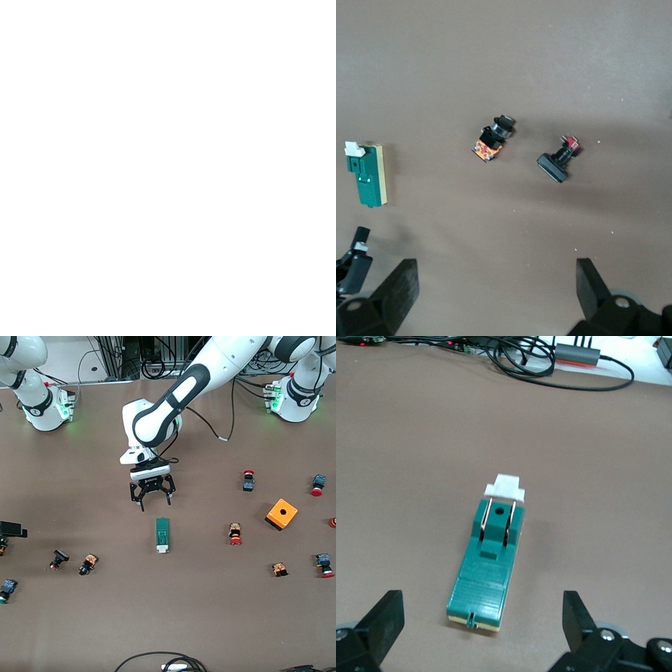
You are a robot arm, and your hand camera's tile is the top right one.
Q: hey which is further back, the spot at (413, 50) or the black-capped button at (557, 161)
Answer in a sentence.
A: Of the spot at (413, 50) and the black-capped button at (557, 161), the camera is farther from the spot at (413, 50).
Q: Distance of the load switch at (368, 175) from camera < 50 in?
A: yes
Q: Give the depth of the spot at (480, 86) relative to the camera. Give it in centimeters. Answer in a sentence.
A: The range from the camera to the spot at (480, 86) is 44.1 cm.
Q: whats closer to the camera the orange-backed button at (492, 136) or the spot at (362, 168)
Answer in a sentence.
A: Of the orange-backed button at (492, 136) and the spot at (362, 168), nearest the camera position is the orange-backed button at (492, 136).
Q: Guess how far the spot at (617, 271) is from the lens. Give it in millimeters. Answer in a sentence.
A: The camera is separated from the spot at (617, 271) by 433 mm.
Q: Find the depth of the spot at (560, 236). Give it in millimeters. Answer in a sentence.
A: The spot at (560, 236) appears at a camera distance of 454 mm.
